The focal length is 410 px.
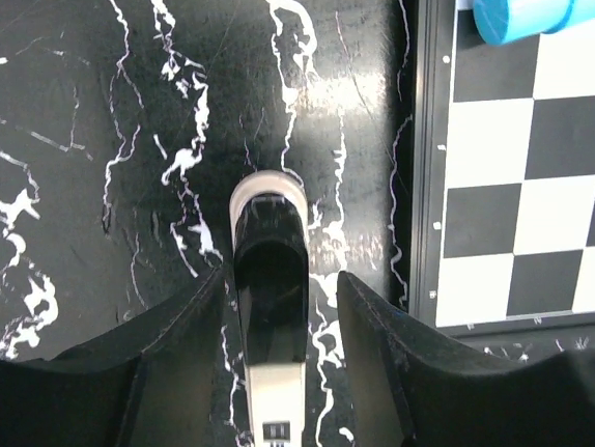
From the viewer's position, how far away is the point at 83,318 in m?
0.208

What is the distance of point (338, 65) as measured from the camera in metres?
0.182

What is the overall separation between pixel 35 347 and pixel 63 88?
0.448 ft

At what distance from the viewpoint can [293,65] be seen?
0.180 m

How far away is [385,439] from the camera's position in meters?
0.080

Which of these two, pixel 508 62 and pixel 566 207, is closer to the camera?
pixel 508 62

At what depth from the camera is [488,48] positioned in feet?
0.542

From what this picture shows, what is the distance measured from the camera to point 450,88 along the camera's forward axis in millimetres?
169

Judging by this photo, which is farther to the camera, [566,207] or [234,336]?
[234,336]

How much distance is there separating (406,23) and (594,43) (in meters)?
0.075

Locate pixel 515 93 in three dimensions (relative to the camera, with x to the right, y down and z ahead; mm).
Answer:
(91, -54, 172)

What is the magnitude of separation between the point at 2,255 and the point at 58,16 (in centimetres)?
11.6

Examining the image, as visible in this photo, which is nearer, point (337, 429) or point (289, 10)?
point (289, 10)

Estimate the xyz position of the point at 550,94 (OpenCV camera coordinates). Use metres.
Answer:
(0.106, -0.054, 0.173)

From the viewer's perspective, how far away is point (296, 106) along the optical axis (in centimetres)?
18.5

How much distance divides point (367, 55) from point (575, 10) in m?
0.075

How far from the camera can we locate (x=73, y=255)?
0.647 ft

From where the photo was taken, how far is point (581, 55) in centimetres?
16.9

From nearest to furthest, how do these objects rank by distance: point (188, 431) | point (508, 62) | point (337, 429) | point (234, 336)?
point (188, 431), point (508, 62), point (234, 336), point (337, 429)

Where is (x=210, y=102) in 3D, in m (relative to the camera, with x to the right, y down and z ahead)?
(-0.039, -0.054, 0.181)

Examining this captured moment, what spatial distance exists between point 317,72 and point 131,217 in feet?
0.364

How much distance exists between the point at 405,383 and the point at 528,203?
153 millimetres

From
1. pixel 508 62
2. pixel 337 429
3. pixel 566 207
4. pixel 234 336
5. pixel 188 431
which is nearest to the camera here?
pixel 188 431
